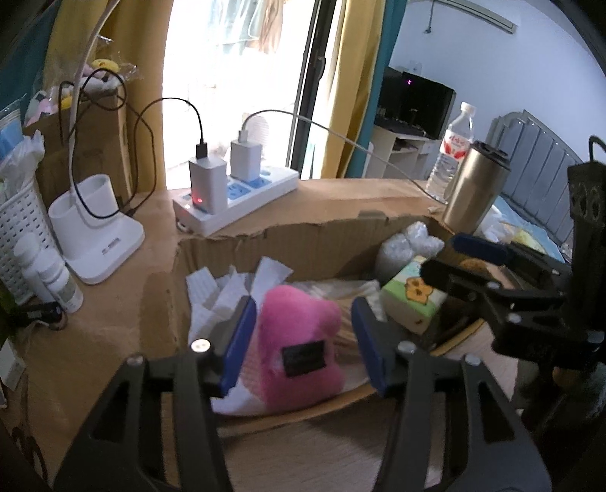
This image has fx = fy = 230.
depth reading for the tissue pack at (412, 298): 15.7 centimeters.
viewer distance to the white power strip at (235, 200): 27.4 centimeters.
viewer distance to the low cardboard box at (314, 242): 19.4 centimeters.
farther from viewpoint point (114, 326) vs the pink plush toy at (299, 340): Point (114, 326).
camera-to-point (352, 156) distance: 104.5 centimeters.
